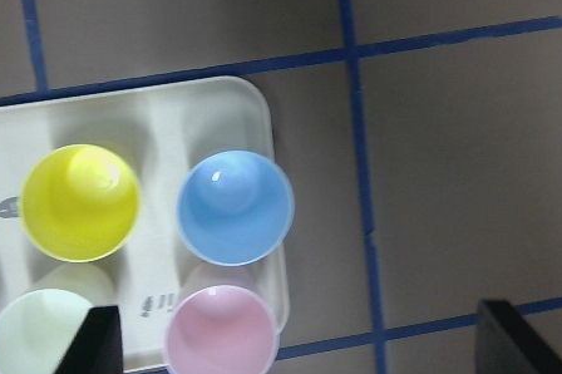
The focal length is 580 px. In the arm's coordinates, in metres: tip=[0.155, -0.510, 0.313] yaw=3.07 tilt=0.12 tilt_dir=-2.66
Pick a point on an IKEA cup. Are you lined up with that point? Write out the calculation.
IKEA cup: pixel (78, 205)
Going straight down, the gripper lands at: (233, 162)
Offset right in the picture ~ -0.116 m
Offset up in the picture ~ -0.027 m
Picture right, in the arm's axes = (cos(yaw), sin(yaw)) = (cos(3.07), sin(3.07)) = (-0.997, 0.072)
Picture up, in the arm's axes = (-sin(yaw), cos(yaw)) = (-0.072, -0.997)
Move = offset right * picture right + offset up * picture up = -0.116 * (-0.997, 0.072) + (-0.027) * (-0.072, -0.997) = (0.118, 0.019) m
Target = tip + move = (0.155, -0.510) + (0.118, 0.019) = (0.273, -0.491) m
Length of the move = sqrt(0.118**2 + 0.019**2) = 0.120 m
Lined up (within 0.02 m)? 0.120 >= 0.02, so no
